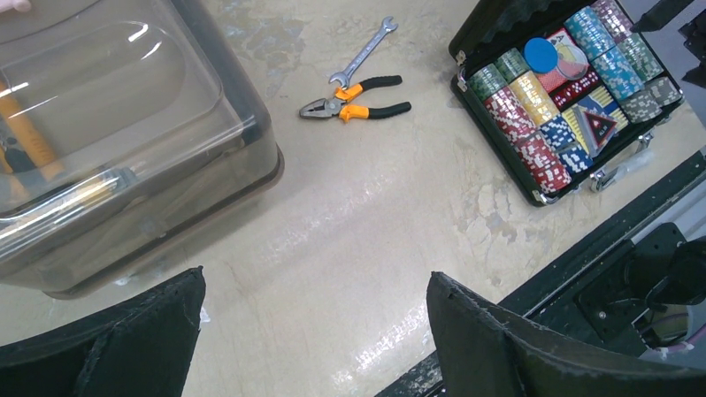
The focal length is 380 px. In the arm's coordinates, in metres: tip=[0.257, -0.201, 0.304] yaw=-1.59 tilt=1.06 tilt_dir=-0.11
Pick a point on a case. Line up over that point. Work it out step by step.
Case: pixel (116, 143)
Going straight down, the gripper lands at: (286, 290)
Error right in the picture ≈ -0.111 m
Error up in the picture ≈ 0.080 m
Picture right, in the arm's axes = (cos(yaw), sin(yaw)) = (cos(-1.59), sin(-1.59)) = (-0.019, -1.000)
Picture up, in the arm's axes = (-sin(yaw), cos(yaw)) = (1.000, -0.019)
Move = error right · picture right + error up · picture up = -0.111 · (-0.019, -1.000) + 0.080 · (1.000, -0.019) = (0.082, 0.109) m
Target = tip + move = (0.257, -0.201) + (0.082, 0.109) = (0.339, -0.092) m
Distance to move = √(0.082² + 0.109²) = 0.136 m
Lined up before moving (within 0.02 m)? 0.136 ≥ 0.02, so no
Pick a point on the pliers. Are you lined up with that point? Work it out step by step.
Pliers: pixel (326, 108)
Going straight down, the gripper lands at: (286, 290)
Error right in the picture ≈ 0.042 m
Error up in the picture ≈ 0.217 m
Picture right, in the arm's axes = (cos(yaw), sin(yaw)) = (cos(-1.59), sin(-1.59)) = (-0.019, -1.000)
Picture up, in the arm's axes = (-sin(yaw), cos(yaw)) = (1.000, -0.019)
Move = error right · picture right + error up · picture up = 0.042 · (-0.019, -1.000) + 0.217 · (1.000, -0.019) = (0.216, -0.046) m
Target = tip + move = (0.257, -0.201) + (0.216, -0.046) = (0.473, -0.247) m
Distance to move = √(0.216² + (-0.046)²) = 0.221 m
Lined up (within 0.02 m)? 0.221 ≥ 0.02, so no
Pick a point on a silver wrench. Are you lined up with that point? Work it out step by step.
Silver wrench: pixel (342, 77)
Going straight down, the gripper lands at: (286, 290)
Error right in the picture ≈ 0.062 m
Error up in the picture ≈ 0.265 m
Picture right, in the arm's axes = (cos(yaw), sin(yaw)) = (cos(-1.59), sin(-1.59)) = (-0.019, -1.000)
Picture up, in the arm's axes = (-sin(yaw), cos(yaw)) = (1.000, -0.019)
Move = error right · picture right + error up · picture up = 0.062 · (-0.019, -1.000) + 0.265 · (1.000, -0.019) = (0.264, -0.067) m
Target = tip + move = (0.257, -0.201) + (0.264, -0.067) = (0.521, -0.268) m
Distance to move = √(0.264² + (-0.067)²) = 0.272 m
Lined up (within 0.02 m)? 0.272 ≥ 0.02, so no
